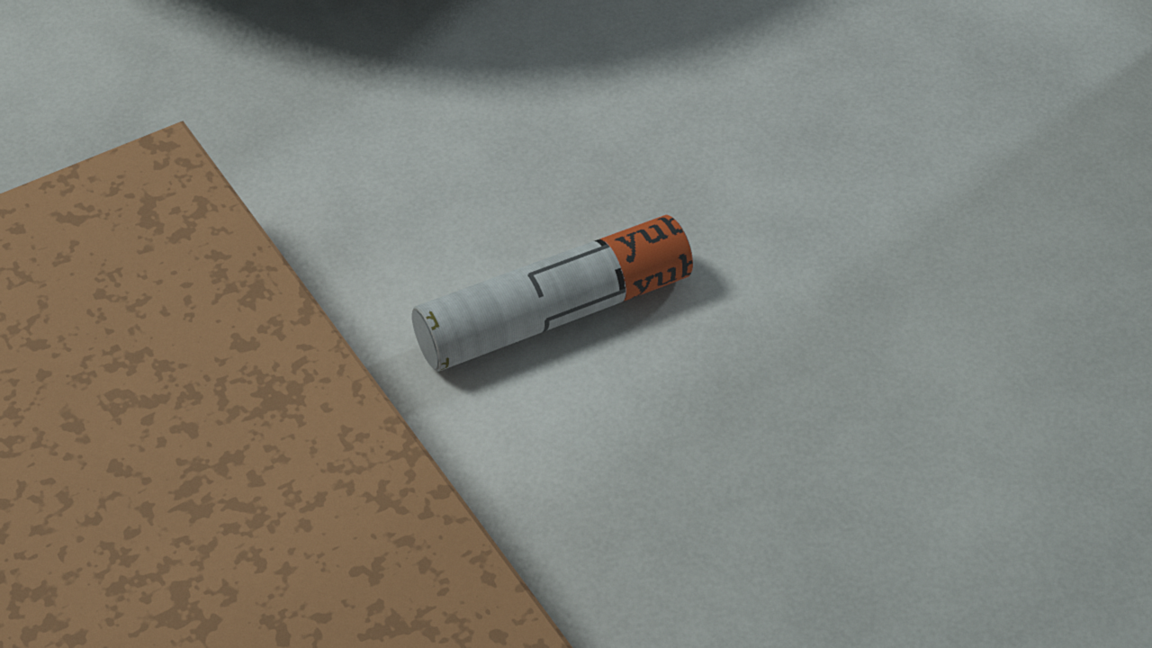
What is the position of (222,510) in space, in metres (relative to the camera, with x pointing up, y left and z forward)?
(-0.024, 0.046, 0.254)

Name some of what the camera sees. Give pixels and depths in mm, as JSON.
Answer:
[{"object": "battery", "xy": [552, 292], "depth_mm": 296}]

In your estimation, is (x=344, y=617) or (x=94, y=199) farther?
(x=94, y=199)

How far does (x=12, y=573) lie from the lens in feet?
0.812

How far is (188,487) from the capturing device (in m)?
0.257

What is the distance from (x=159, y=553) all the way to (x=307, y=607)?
0.021 m

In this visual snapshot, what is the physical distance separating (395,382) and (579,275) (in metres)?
0.032

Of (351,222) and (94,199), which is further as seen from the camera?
(351,222)

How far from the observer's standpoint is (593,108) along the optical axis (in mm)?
336

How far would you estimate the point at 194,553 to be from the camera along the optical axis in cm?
25.0

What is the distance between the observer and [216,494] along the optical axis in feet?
0.839

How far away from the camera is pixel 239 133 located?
331 mm

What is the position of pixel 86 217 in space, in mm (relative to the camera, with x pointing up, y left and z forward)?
(16, 73, 289)

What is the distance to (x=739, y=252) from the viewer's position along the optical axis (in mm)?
314

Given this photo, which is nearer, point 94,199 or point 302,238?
point 94,199

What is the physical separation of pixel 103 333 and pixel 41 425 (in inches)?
0.69

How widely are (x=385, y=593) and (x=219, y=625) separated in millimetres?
21

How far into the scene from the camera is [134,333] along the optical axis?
10.78 inches
